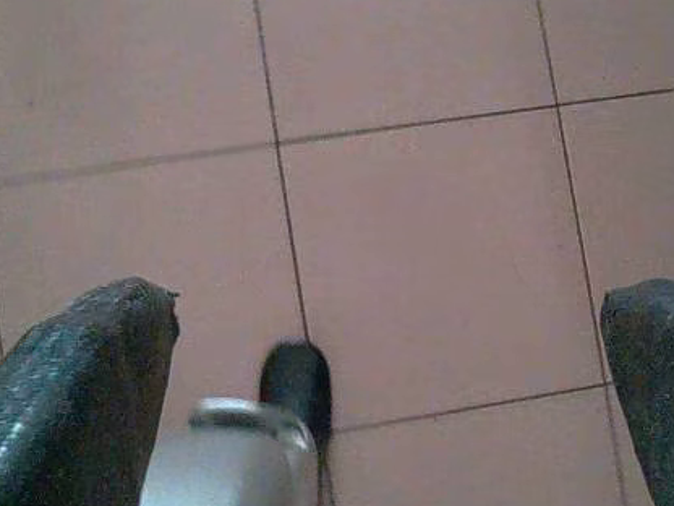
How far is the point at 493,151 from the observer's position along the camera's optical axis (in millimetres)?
682

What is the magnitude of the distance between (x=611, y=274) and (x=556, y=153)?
13.9cm

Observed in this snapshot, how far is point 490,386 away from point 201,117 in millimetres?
402

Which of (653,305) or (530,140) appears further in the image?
(530,140)

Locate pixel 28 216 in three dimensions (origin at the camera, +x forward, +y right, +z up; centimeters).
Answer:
(68.1, -30.9, 3.6)

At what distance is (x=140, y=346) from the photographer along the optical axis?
0.286ft

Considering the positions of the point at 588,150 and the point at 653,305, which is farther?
the point at 588,150

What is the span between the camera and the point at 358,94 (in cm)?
68.8

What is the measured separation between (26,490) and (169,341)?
1.56 inches

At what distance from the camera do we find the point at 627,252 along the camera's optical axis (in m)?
0.67

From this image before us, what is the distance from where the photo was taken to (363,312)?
668 millimetres

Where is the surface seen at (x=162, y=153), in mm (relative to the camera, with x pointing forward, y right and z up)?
(685, -175, 101)

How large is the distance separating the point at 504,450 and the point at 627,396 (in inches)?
23.72

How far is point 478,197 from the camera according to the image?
0.68 m

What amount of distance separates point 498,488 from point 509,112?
386mm

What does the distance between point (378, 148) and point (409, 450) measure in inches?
12.12

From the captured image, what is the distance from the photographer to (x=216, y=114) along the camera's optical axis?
0.69 meters

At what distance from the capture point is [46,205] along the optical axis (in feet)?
2.24

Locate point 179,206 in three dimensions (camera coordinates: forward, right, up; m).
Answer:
(0.680, -0.158, 0.046)

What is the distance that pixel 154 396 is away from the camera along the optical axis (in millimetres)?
91

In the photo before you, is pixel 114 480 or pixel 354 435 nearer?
pixel 114 480
